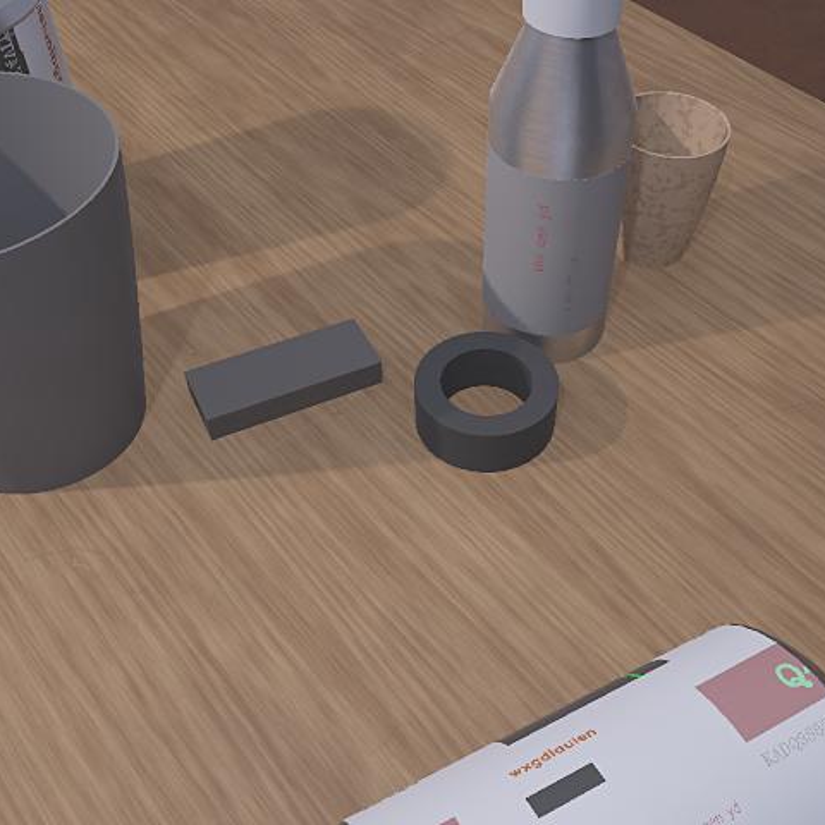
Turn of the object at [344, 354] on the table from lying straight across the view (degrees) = 25
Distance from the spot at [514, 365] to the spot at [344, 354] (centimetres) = 6.2
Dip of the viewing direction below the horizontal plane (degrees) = 48
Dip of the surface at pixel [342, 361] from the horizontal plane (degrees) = 0
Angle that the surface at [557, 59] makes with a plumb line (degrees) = 22
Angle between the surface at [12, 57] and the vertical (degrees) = 0
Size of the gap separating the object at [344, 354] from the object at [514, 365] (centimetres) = 1.6
